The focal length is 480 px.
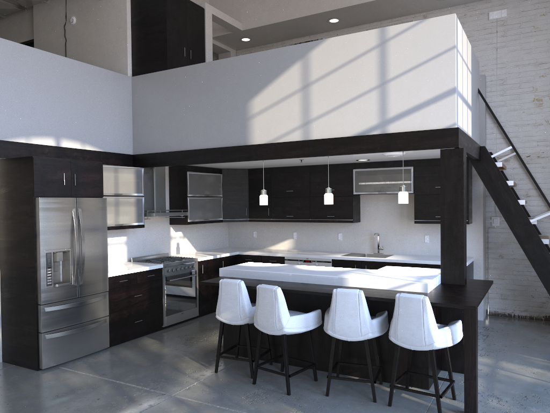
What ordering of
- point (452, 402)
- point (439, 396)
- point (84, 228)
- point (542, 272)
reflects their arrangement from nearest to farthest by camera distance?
point (439, 396) → point (452, 402) → point (84, 228) → point (542, 272)

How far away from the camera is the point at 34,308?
4.85 meters

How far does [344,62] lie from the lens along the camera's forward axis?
17.0ft

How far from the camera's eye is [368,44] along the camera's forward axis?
504cm

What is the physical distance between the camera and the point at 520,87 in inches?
266

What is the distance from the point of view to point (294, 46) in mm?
5470

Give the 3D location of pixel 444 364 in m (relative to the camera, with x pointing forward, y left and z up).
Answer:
(4.73, -1.68, -1.49)

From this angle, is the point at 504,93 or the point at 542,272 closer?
the point at 542,272

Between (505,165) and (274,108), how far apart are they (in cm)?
360

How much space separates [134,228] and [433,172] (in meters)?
4.18

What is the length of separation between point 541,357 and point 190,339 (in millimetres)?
3987

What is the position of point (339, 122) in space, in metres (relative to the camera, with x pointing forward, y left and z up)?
(5.22, -0.71, 1.00)

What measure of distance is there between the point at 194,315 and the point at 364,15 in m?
5.29

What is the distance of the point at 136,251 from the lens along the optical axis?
6.86 metres

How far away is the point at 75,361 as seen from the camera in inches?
203

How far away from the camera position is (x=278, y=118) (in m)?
5.59

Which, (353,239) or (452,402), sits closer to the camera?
(452,402)

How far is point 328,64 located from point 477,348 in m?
3.27

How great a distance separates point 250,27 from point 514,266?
558 centimetres

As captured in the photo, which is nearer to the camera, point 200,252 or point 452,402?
point 452,402

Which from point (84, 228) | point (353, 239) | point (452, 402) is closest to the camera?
point (452, 402)

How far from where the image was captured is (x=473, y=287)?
175 inches

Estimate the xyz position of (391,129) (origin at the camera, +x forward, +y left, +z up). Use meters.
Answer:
(4.94, -1.21, 0.87)
